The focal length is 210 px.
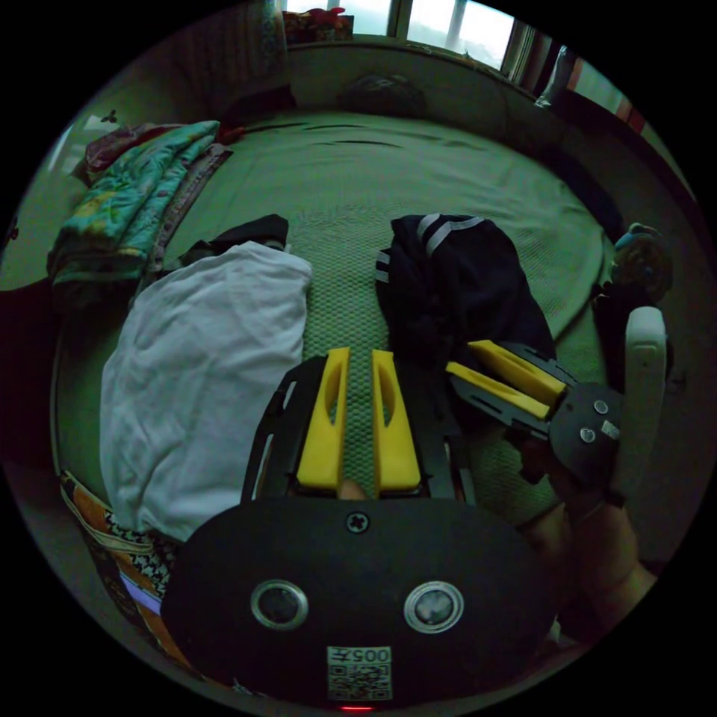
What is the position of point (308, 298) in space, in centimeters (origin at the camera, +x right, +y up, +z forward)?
(-6.1, 7.6, 23.0)

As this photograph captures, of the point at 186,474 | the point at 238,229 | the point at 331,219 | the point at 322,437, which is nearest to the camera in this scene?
the point at 322,437

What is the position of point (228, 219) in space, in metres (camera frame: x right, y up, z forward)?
(-0.241, 0.262, 0.279)

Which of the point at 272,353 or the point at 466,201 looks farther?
the point at 466,201

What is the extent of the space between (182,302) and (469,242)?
1.187 feet

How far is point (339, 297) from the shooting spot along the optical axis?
0.767 ft

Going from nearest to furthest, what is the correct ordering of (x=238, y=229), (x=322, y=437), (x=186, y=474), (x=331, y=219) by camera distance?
(x=322, y=437), (x=186, y=474), (x=238, y=229), (x=331, y=219)

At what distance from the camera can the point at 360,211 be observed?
0.28 m

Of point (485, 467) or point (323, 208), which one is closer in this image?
point (485, 467)

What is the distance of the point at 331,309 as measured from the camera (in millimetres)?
229

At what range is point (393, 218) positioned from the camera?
0.28 m

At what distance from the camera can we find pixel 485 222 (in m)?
0.24

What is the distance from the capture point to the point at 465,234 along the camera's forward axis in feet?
0.76

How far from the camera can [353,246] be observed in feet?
0.84

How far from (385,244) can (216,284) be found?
0.22 meters

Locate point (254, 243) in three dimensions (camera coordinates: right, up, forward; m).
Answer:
(-0.121, 0.137, 0.197)

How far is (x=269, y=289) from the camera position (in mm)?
191

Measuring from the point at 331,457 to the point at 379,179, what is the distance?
18.14 inches

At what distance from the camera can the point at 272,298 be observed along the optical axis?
191 millimetres

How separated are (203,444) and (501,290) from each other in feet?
1.31

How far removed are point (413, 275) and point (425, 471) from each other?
18.2 centimetres

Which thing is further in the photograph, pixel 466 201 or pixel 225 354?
pixel 466 201

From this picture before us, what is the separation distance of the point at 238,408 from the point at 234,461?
57 millimetres
